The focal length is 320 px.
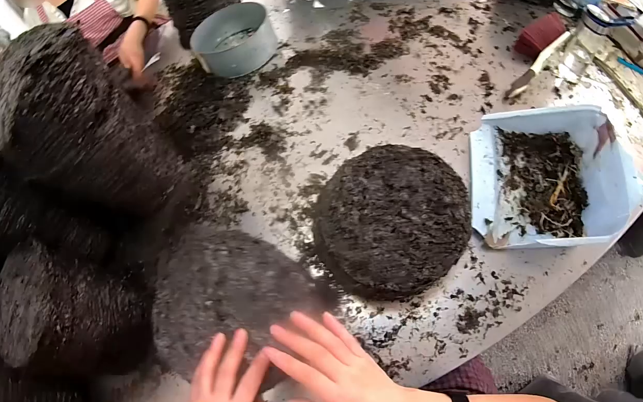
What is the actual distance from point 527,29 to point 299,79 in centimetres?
54.4

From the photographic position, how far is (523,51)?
0.56m

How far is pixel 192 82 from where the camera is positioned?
26.46 inches

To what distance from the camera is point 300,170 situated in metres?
0.55

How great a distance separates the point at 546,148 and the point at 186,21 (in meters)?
0.83

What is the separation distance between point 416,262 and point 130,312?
1.498ft

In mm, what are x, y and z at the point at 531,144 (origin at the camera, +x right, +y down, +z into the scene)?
(376, -102, 476)

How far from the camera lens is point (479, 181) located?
46.7cm

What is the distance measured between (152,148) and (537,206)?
65.8 cm

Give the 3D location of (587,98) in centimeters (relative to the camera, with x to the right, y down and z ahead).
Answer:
(60.6, -23.4, 50.7)

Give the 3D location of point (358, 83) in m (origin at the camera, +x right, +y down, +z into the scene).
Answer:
(0.073, -0.234, 0.600)

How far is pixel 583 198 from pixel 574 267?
0.12 m

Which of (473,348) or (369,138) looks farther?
(369,138)

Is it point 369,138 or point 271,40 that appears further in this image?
point 271,40

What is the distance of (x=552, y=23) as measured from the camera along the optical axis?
52.9 centimetres

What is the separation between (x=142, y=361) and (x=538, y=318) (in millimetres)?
1251

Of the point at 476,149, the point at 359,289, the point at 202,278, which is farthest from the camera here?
the point at 476,149

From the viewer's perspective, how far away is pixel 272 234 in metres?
0.51

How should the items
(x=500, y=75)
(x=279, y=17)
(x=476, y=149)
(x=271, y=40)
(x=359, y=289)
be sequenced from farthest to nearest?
(x=279, y=17) → (x=271, y=40) → (x=500, y=75) → (x=476, y=149) → (x=359, y=289)

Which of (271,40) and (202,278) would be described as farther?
(271,40)

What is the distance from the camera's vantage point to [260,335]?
327 mm

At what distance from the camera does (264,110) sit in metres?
0.61

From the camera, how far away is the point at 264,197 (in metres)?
0.54
